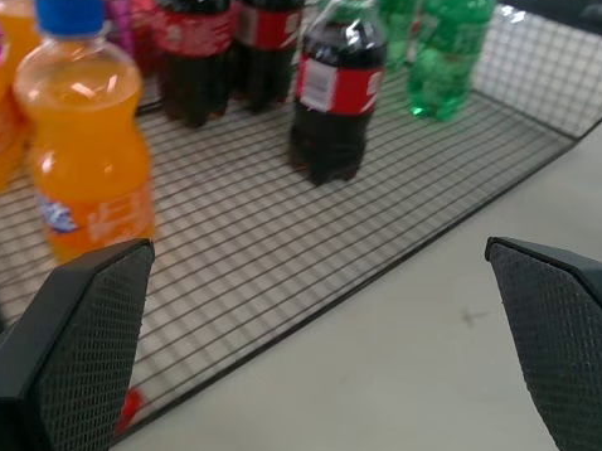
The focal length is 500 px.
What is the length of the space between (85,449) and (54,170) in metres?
0.20

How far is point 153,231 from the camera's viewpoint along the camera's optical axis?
0.30 meters

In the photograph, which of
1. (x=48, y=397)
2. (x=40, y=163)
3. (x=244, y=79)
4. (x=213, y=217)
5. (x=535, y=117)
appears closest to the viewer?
(x=48, y=397)

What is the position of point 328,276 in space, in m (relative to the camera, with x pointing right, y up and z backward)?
(0.017, -0.032, -0.316)

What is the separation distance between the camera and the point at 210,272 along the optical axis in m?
0.31

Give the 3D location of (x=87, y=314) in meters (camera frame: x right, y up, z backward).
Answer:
(-0.032, -0.013, -0.072)

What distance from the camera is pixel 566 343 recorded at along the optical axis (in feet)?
0.27

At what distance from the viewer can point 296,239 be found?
0.34m

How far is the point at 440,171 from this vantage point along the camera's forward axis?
421 mm

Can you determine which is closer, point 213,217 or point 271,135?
point 213,217

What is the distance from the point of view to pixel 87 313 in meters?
0.07

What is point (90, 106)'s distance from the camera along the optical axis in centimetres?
22.3

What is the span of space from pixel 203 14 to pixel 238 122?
11.0 centimetres

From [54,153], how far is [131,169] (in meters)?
0.04

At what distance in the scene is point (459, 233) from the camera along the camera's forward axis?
36.3 cm

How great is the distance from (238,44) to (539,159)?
0.940ft

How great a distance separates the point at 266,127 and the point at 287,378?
0.25 metres

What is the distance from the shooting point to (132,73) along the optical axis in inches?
9.44

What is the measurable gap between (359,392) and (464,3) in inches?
13.00

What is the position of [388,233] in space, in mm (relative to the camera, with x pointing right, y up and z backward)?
(61, -6, -354)

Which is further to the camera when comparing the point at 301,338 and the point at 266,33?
the point at 266,33

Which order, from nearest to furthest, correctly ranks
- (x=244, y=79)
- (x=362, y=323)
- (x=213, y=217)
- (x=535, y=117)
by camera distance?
1. (x=362, y=323)
2. (x=213, y=217)
3. (x=244, y=79)
4. (x=535, y=117)

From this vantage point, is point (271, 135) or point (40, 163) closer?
point (40, 163)
